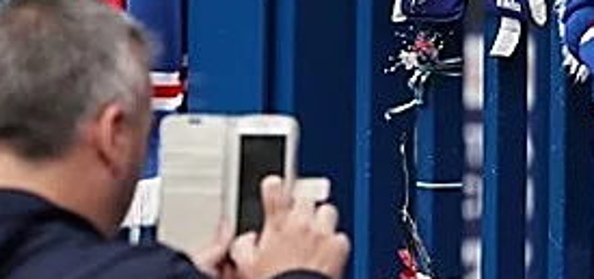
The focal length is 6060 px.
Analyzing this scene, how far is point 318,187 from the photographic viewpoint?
636 cm

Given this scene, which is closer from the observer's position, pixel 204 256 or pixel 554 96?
pixel 204 256

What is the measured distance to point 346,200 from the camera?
30.9 ft

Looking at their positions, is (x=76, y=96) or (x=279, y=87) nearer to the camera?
(x=76, y=96)

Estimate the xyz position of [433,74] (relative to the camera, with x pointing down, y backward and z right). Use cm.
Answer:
(-10, -904, 20)

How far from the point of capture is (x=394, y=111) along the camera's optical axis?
9.20 metres

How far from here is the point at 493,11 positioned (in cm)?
890

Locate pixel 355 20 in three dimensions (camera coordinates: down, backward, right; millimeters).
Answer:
(-183, -9354, 90)

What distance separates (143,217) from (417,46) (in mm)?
656

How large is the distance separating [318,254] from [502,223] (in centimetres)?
262

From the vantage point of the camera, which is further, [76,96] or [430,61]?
[430,61]

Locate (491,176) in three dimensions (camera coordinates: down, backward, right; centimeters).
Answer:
(5, -888, 28)

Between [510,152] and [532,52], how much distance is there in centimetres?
15

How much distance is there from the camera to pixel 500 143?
29.1 ft

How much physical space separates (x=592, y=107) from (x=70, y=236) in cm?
270

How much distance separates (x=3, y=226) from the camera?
5.92 meters

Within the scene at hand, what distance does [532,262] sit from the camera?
8.88 meters

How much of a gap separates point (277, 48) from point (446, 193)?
45 centimetres

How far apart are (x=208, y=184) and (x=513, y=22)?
8.33ft

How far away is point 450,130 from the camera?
29.9 ft

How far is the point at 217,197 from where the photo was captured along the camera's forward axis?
6.32m
